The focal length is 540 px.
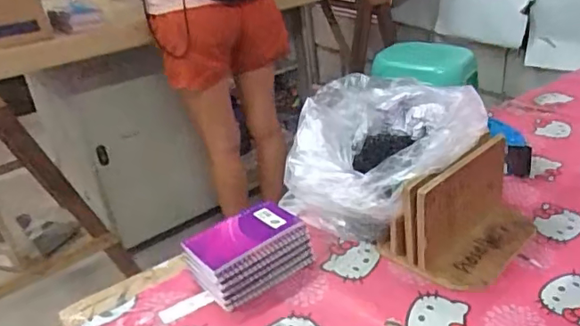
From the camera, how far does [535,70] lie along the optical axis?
1871 mm

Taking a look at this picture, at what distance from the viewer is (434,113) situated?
77.3cm

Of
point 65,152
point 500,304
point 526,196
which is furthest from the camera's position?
point 65,152

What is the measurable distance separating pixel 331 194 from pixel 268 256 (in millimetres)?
109

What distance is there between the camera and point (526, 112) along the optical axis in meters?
1.00

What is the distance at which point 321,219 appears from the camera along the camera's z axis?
0.78m

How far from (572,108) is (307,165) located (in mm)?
617

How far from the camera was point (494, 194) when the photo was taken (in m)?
0.70

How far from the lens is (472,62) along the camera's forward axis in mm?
1676

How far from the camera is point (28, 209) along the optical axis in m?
2.40

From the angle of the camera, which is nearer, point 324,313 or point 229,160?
point 324,313

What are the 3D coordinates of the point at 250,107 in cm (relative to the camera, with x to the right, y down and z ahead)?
(-11.3, -17.2, 169.5)

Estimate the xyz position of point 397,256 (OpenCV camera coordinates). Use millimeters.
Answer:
(142, 122, 690)

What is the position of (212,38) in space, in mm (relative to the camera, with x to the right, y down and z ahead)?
(-196, -328, 1461)

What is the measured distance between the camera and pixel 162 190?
1860mm

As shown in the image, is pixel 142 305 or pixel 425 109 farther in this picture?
pixel 425 109

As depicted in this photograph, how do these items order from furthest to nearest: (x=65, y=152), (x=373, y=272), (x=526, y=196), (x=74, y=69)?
(x=65, y=152) → (x=74, y=69) → (x=526, y=196) → (x=373, y=272)

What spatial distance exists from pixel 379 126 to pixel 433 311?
31.7 centimetres

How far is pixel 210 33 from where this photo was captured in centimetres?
144.8

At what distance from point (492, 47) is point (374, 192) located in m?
1.55

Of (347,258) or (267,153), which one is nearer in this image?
(347,258)

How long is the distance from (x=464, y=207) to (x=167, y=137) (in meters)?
1.26

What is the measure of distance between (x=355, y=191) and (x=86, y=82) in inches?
47.16
